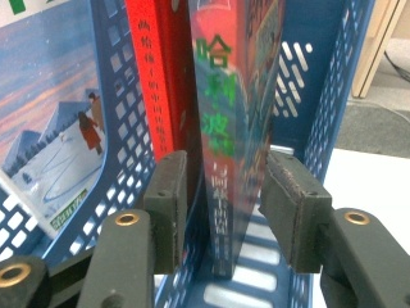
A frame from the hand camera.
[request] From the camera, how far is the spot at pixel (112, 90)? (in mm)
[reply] around 218 millimetres
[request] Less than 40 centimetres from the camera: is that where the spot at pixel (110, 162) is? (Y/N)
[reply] Y
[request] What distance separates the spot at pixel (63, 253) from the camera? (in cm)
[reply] around 19.5 centimetres
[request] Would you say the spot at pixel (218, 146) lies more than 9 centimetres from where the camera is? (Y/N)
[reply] Y
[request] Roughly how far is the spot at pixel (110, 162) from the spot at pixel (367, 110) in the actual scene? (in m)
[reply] around 1.531 metres
